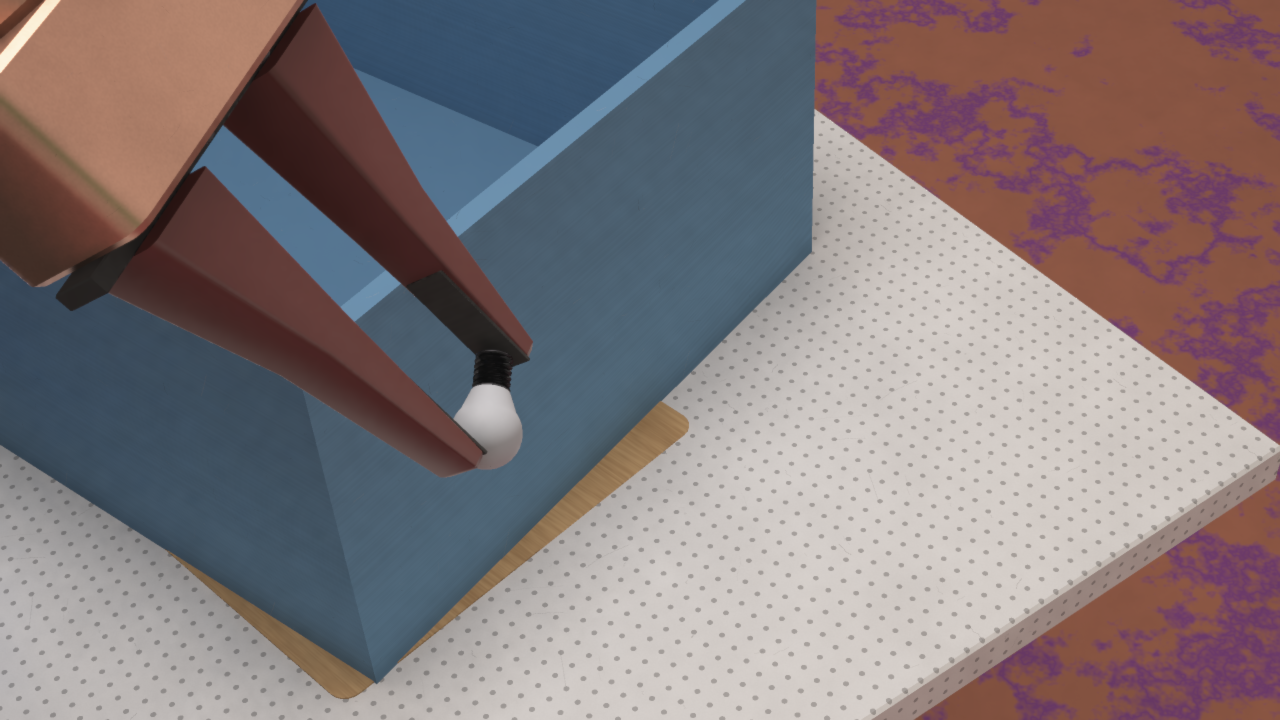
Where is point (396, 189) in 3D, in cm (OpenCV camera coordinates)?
(-7.1, -4.9, 52.7)

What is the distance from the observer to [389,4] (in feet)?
4.037

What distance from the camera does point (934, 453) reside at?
1.005 metres

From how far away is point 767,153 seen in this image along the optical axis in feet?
3.385

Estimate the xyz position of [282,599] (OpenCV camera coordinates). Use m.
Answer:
(-0.181, 0.121, 0.921)

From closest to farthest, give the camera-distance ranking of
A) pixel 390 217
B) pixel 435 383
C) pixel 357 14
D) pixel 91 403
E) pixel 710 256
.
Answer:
1. pixel 390 217
2. pixel 435 383
3. pixel 91 403
4. pixel 710 256
5. pixel 357 14

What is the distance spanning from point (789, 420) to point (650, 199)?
0.542ft

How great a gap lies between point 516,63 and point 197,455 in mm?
411

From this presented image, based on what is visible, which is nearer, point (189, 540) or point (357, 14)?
point (189, 540)

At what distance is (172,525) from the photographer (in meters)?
0.954

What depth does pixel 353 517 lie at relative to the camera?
2.741ft

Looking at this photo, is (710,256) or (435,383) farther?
(710,256)

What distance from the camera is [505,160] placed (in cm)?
121.3

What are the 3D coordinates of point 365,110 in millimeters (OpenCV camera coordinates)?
(-79, -72, 523)

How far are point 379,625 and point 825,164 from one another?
1.551ft

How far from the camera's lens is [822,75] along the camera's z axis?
2.747m

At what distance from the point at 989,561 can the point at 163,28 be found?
604mm

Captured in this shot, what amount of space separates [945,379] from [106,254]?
0.670 meters

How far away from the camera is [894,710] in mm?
892

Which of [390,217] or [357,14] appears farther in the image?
[357,14]

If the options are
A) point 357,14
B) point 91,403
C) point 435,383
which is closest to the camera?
point 435,383

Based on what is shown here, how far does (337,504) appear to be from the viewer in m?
0.821

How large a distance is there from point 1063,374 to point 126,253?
69.7 centimetres
